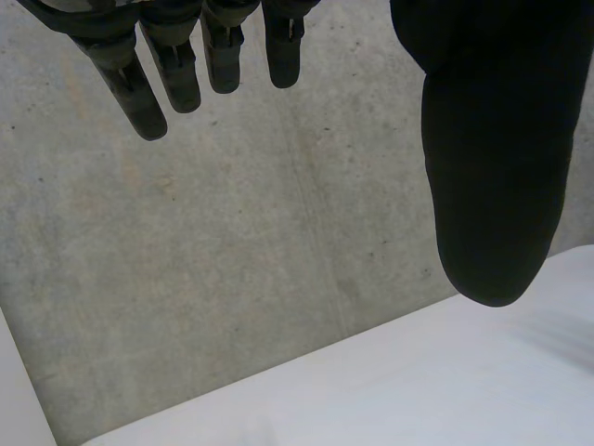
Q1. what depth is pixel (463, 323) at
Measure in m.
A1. Pixel (463, 323) sits about 0.685m away.

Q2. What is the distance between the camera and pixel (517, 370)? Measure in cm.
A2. Its depth is about 51.3cm.

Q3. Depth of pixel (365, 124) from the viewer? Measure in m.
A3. That's 0.745m.

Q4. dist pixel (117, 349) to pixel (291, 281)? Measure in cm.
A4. Somewhere around 34.6cm.

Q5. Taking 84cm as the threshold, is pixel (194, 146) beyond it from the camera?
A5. Nope.

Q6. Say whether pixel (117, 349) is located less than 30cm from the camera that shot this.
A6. Nope.

